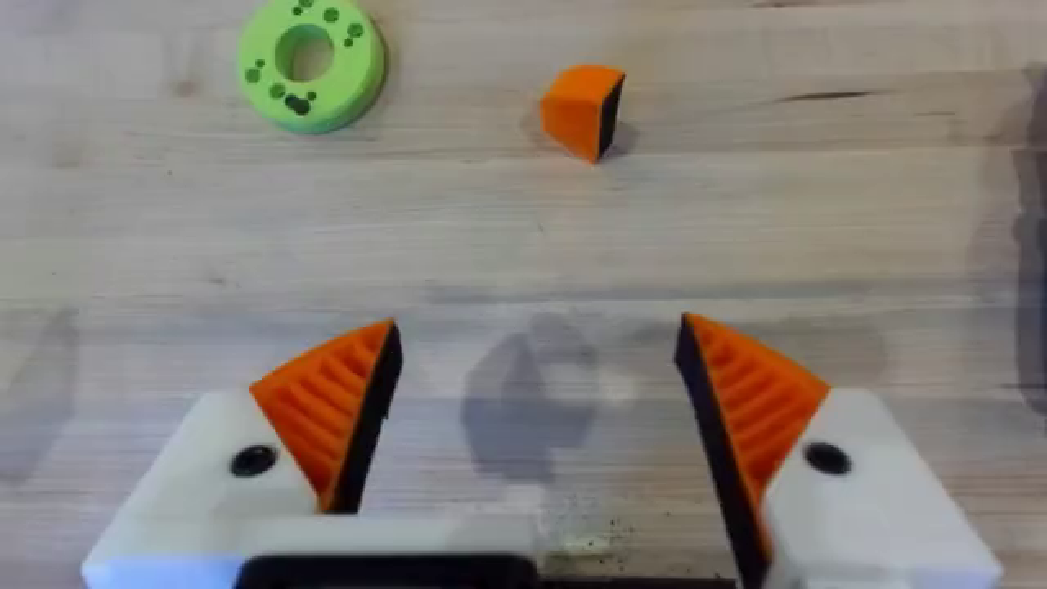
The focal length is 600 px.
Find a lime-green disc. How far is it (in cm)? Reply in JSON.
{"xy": [314, 105], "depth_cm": 36.1}
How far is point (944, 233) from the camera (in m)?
0.351
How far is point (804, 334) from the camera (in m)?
0.351
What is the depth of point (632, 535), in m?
0.345
